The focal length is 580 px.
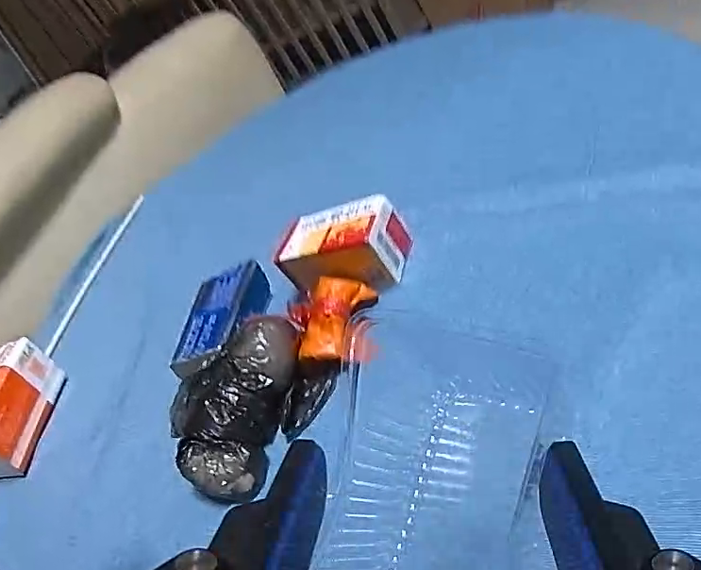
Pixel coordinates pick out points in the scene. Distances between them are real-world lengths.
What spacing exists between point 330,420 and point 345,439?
0.79 inches

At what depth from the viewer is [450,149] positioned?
1.628 feet

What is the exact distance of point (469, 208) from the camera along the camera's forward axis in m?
0.420

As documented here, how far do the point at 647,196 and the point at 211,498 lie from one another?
1.108ft

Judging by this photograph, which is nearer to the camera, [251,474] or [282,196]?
[251,474]

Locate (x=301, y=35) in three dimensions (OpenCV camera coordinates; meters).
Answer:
(-0.226, -1.036, 2.262)

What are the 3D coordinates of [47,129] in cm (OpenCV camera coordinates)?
(-45.0, -22.6, 74.9)

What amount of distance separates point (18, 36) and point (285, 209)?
176.16 inches

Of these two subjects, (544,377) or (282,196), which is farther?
(282,196)

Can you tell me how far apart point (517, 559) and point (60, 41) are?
452.2 centimetres

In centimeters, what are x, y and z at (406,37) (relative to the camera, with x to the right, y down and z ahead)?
(19.8, -97.4, 213.0)

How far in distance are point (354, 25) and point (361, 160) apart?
71.44 inches

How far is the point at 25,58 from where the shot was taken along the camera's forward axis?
12.744 feet

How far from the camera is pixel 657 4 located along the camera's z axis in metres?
1.837

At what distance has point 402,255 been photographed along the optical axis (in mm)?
400

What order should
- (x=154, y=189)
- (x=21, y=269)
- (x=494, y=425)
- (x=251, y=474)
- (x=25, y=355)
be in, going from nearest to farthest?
(x=494, y=425), (x=251, y=474), (x=25, y=355), (x=21, y=269), (x=154, y=189)

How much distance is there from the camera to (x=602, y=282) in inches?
12.05

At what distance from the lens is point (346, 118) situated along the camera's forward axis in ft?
2.197

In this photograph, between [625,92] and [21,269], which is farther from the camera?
[21,269]

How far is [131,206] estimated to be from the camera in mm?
869

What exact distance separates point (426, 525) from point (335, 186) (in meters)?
0.367

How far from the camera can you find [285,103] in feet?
2.750

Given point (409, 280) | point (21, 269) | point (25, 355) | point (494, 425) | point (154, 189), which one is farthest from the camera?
point (154, 189)
